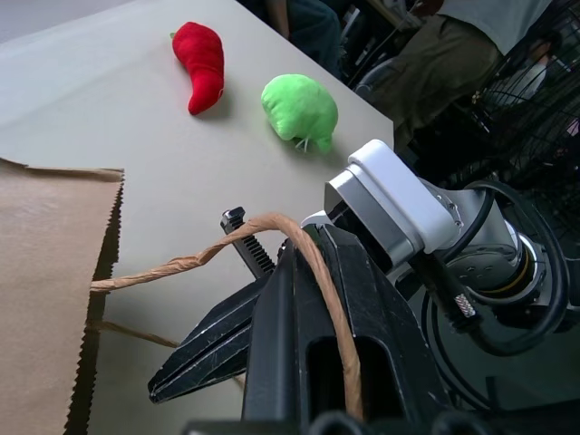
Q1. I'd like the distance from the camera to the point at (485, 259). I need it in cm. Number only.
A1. 24.4

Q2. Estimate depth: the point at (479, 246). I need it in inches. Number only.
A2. 9.4

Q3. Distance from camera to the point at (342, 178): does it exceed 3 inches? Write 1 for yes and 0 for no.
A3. 1

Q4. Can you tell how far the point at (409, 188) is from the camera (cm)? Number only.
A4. 13.0

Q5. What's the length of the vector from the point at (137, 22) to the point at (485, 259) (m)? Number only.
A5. 0.405

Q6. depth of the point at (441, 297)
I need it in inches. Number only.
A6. 6.2

